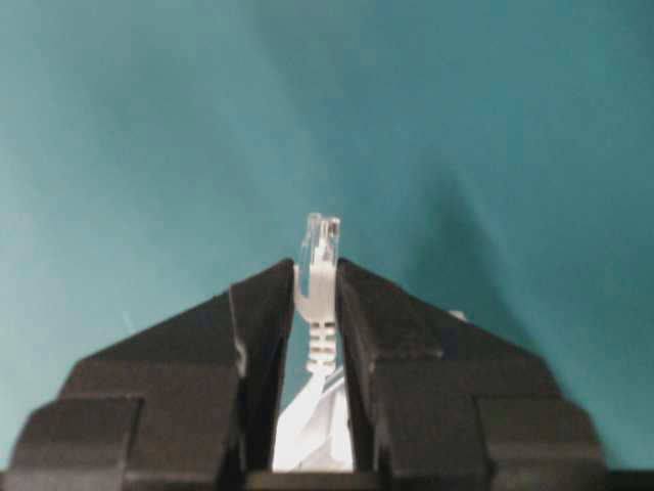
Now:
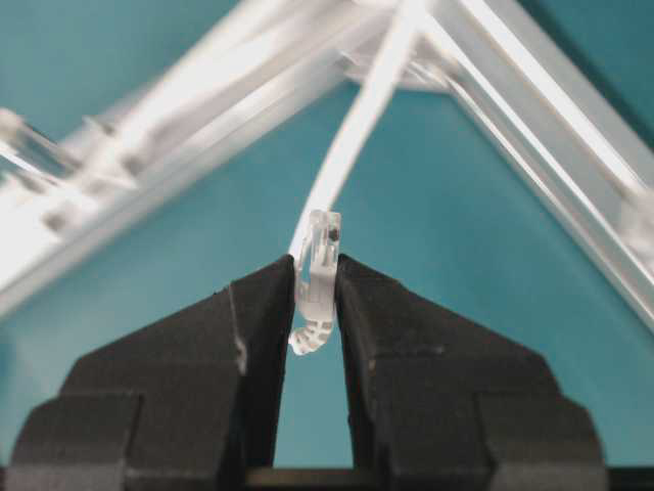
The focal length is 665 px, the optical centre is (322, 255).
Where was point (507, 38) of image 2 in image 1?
out of view
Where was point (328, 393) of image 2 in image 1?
out of view
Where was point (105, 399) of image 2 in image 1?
on the gripper
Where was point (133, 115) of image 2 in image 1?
out of view
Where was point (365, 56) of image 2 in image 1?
out of view
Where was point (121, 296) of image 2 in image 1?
out of view
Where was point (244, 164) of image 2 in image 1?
out of view
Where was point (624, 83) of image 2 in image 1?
out of view
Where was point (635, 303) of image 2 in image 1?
out of view
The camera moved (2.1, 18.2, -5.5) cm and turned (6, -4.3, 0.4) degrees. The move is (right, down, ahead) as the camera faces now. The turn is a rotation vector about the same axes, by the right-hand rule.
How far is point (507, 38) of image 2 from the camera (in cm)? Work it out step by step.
In image 1: out of view, so can't triangulate
Estimated depth ≈ 23.6 cm
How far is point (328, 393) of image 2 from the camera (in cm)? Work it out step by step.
In image 1: out of view, so can't triangulate
Estimated depth ≈ 24.7 cm
